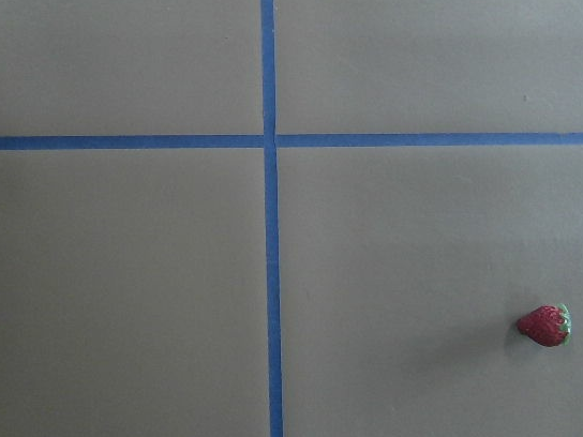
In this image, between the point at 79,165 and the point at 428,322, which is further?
the point at 428,322

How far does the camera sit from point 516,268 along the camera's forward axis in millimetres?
404

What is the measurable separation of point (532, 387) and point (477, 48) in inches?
10.87

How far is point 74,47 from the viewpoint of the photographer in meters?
0.37

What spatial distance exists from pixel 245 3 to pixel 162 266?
8.28 inches

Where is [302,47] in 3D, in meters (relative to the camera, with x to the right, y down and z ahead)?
(0.009, -0.132, 0.388)

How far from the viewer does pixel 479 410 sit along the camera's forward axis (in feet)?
1.31

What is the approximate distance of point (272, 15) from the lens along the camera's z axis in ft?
1.27

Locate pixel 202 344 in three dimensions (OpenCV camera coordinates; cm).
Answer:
(-6.8, 9.6, 37.8)

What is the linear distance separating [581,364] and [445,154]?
8.10 inches

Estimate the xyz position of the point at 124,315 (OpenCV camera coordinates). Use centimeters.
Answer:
(-12.6, 7.3, 37.3)

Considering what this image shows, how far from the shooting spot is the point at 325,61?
0.39m

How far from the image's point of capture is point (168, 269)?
376 millimetres

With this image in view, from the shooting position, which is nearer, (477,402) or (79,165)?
(79,165)

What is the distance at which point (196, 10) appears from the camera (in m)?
0.38

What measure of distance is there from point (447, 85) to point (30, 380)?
0.39 m

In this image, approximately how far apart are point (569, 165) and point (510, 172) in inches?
1.99

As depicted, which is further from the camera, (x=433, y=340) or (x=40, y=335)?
(x=433, y=340)

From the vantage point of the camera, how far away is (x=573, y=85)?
1.346 ft

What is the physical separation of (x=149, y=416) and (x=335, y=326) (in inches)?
6.22

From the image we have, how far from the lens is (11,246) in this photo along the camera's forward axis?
36.5cm
